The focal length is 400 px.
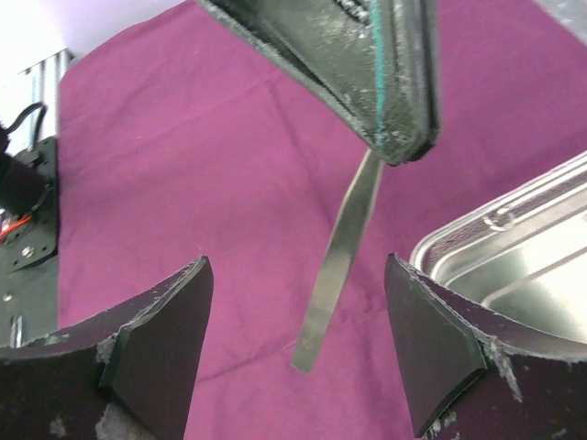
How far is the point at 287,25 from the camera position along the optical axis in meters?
0.109

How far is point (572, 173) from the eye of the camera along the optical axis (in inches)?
10.26

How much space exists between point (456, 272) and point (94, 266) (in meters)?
0.369

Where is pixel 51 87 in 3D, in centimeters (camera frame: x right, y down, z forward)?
(-38.5, -21.1, 63.6)

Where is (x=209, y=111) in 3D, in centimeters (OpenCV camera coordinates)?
(-10.4, -13.5, 49.7)

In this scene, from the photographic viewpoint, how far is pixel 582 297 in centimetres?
27.9

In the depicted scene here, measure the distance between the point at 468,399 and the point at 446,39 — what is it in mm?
453

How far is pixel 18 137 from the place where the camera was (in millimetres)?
596

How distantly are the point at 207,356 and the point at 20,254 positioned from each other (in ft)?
0.939

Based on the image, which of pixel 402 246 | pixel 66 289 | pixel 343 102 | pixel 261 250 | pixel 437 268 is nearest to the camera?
pixel 343 102

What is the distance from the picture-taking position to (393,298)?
13.1cm

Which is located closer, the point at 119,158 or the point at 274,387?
the point at 274,387

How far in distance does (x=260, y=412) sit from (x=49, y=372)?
294 mm

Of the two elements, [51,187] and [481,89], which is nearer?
[481,89]

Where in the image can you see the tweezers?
(338, 261)

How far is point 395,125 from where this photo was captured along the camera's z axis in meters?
0.100

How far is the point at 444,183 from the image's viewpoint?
14.08 inches

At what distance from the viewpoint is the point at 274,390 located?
320 millimetres
